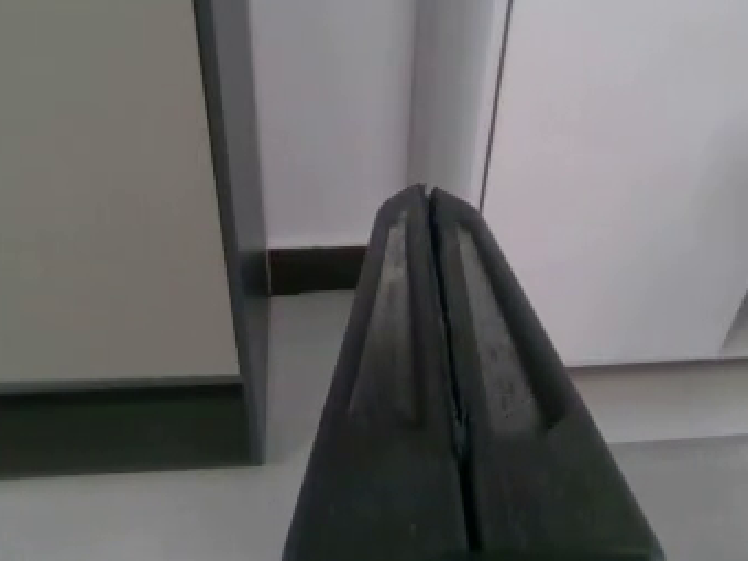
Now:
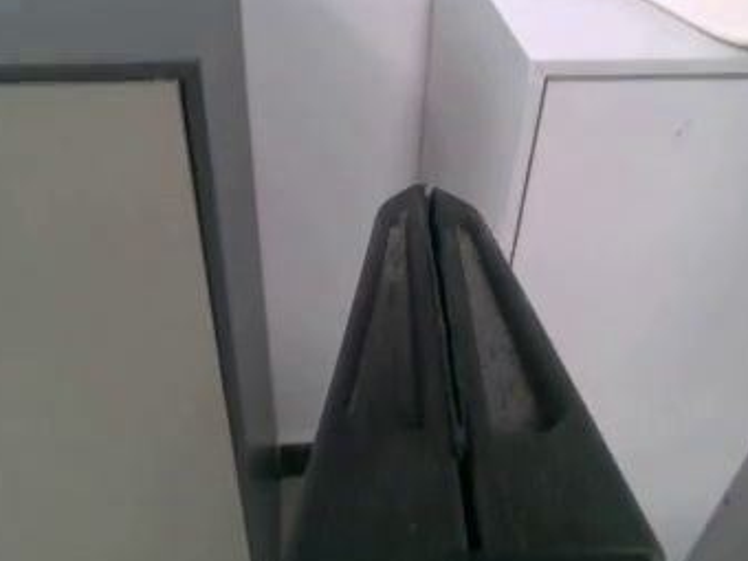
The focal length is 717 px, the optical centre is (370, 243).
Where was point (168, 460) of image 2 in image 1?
[123, 79]
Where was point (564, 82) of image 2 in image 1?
out of view
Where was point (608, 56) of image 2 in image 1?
out of view
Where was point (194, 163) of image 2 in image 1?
out of view
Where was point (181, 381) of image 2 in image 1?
out of view
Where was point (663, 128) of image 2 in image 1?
out of view
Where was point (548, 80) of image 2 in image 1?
out of view
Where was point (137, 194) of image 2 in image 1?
out of view
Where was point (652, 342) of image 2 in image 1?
out of view
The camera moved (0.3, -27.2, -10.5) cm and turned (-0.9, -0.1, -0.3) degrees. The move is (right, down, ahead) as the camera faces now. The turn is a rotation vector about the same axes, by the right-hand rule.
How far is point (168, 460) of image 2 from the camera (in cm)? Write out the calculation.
Match in image 1: (123, 79)
Lens distortion: small
Without the rotation = (123, 79) rotated by (0.9, 0.1, 0.3) degrees = (124, 66)
Parallax in y = 66 - 460 = -394 px
Pixels from centre = 66 - 243 = -177 px
Depth = (focal length * move down - pixels from centre * move ahead) / parallax = (717 * (-27.2) - (-177) * (-10.5)) / (-394) = (-19502.4 - 1858.5) / (-394) = -21360.9 / (-394) = 54.2 cm
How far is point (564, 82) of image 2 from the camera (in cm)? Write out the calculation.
Match in image 1: out of view, so can't triangulate
Depth by eye ~ 37.4 cm
